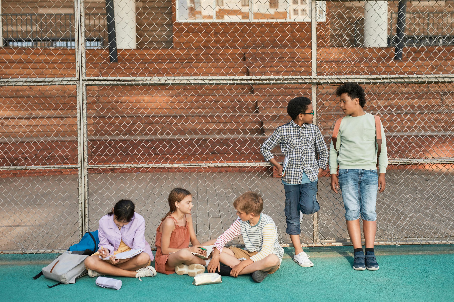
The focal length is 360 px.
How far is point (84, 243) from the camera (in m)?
3.066
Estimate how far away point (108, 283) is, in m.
2.752
